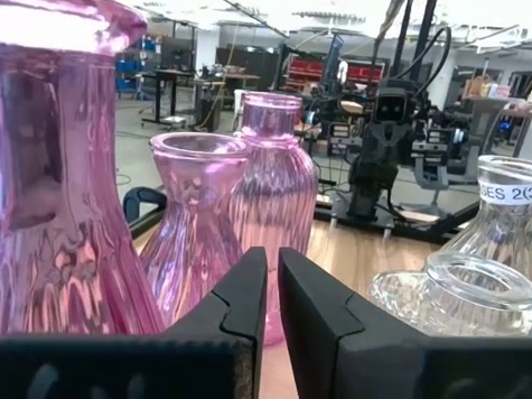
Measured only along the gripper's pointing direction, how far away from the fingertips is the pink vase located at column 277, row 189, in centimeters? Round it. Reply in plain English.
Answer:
In the pointing direction, the distance still to close between the jaws and the pink vase located at column 277, row 189 is 7 centimeters.
